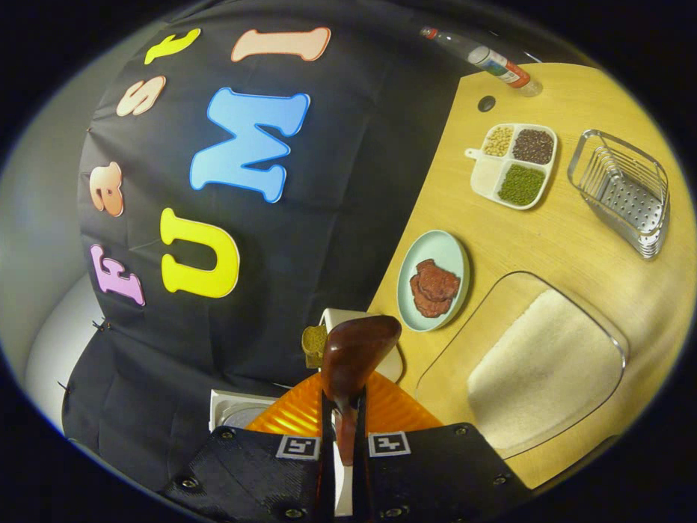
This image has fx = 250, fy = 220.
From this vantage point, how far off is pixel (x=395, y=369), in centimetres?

43.5 cm

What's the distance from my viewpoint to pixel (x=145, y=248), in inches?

24.5 in

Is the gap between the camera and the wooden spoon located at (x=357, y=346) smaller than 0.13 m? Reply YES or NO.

YES

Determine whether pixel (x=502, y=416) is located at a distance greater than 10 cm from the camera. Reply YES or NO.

YES

